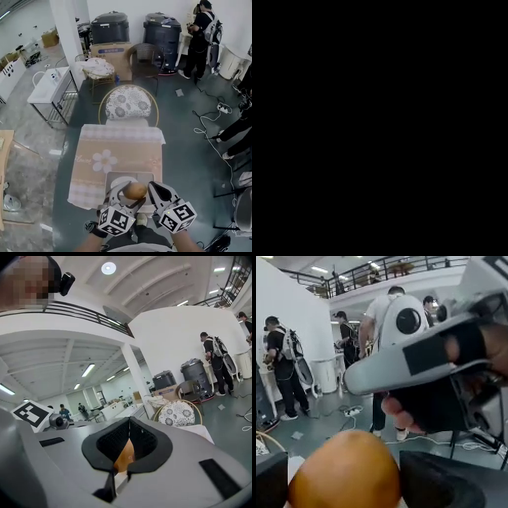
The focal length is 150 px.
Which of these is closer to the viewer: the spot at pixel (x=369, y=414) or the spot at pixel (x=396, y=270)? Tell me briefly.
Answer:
Going with the spot at pixel (x=369, y=414).
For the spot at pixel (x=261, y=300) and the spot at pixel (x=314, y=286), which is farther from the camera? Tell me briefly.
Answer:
I'd go with the spot at pixel (x=314, y=286).
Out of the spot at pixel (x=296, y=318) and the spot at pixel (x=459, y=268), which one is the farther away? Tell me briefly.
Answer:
The spot at pixel (x=459, y=268) sits farther back.
